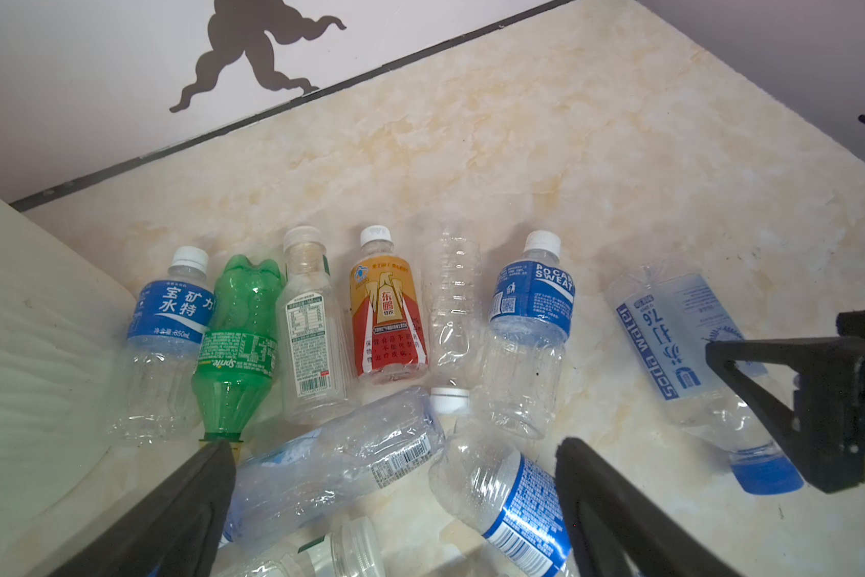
Would you be wrong to say the green bottle at [236, 364] is in neither the centre nor the right of the picture?
Answer: no
Would the green bottle at [236, 364] be right of centre in a horizontally flipped copy of this image?
Answer: yes
